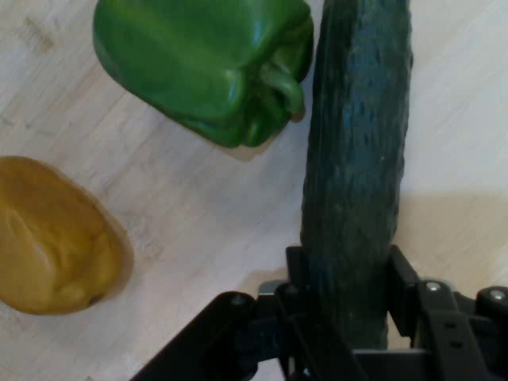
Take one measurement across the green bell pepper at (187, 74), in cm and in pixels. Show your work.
Real size: about 8.4 cm
Edges: (109, 74), (306, 74)
Apparent size = 306 - 109 = 197 px
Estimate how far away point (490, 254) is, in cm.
21.6
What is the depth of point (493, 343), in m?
0.129
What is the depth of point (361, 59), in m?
0.149
